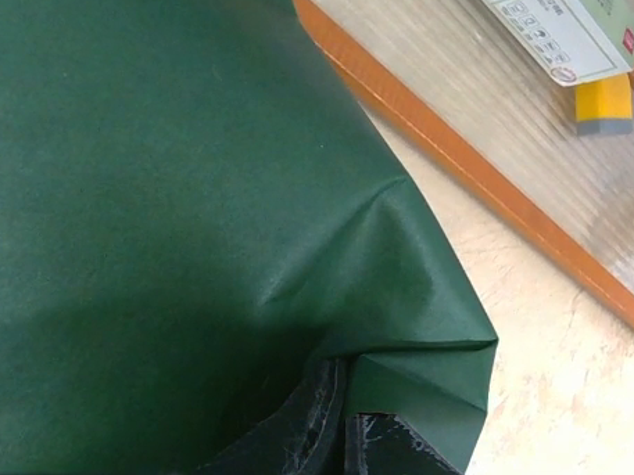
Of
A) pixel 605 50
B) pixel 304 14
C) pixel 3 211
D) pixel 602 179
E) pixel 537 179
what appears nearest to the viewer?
pixel 3 211

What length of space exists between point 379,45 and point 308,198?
0.214 metres

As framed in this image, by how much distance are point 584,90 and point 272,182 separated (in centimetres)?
33.9

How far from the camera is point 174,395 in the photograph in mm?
142

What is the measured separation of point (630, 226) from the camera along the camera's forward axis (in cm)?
47.7

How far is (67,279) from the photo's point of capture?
0.443 ft

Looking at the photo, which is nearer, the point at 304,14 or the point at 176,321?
the point at 176,321

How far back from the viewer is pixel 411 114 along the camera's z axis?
1.046 ft

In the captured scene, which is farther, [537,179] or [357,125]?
[537,179]

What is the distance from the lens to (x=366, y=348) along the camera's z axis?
0.470 ft

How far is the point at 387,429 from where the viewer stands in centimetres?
9.3

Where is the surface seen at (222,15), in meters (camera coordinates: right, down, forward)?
(-0.021, -0.051, 0.142)

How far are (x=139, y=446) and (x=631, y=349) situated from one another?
476 millimetres

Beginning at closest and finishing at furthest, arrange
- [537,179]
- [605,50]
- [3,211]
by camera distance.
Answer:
[3,211]
[605,50]
[537,179]

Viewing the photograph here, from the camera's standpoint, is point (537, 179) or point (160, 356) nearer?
point (160, 356)

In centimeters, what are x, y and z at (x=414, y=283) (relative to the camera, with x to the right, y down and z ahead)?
(2.4, 1.1, 14.4)

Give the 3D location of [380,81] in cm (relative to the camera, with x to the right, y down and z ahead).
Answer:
(3.3, -7.9, 30.7)

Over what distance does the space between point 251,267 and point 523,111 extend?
1.035 ft

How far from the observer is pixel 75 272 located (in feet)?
0.445

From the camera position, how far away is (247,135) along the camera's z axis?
0.464 feet

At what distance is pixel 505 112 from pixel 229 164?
29.5 cm

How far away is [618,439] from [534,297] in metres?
0.180

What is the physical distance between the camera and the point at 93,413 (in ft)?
0.454
